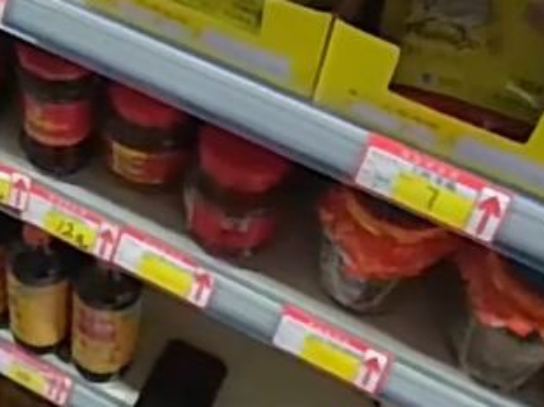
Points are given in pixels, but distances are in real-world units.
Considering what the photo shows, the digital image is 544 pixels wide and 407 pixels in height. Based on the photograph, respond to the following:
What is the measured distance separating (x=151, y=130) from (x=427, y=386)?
29.4 centimetres

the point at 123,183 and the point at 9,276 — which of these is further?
the point at 9,276

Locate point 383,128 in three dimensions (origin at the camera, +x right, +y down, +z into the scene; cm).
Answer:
(6.7, -4.5, 59.4)

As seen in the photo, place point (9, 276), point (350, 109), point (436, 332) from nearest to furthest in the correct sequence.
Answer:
point (350, 109) → point (436, 332) → point (9, 276)

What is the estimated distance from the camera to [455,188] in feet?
1.961

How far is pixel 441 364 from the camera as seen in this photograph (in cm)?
78.4

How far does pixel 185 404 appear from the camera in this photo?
1.134 m

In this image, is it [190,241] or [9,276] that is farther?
[9,276]

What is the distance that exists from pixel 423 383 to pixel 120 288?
13.35 inches

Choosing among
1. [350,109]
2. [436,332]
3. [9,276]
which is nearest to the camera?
[350,109]

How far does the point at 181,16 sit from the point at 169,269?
267 millimetres

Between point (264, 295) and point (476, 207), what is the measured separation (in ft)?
0.797

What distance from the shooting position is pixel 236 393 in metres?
1.132

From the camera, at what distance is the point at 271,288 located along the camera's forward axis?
79.1 centimetres

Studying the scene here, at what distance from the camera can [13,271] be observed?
1004 millimetres

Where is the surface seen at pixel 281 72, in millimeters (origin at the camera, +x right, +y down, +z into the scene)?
(6, -81, 599)

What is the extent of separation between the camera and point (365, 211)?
2.363 feet

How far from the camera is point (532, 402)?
0.774 metres

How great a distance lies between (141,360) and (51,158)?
37.6 centimetres

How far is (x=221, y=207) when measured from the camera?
0.764 m

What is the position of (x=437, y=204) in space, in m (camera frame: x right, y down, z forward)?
(0.099, 0.000, 0.602)

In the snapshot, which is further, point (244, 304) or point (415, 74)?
point (244, 304)

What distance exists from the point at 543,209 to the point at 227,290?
0.295 meters
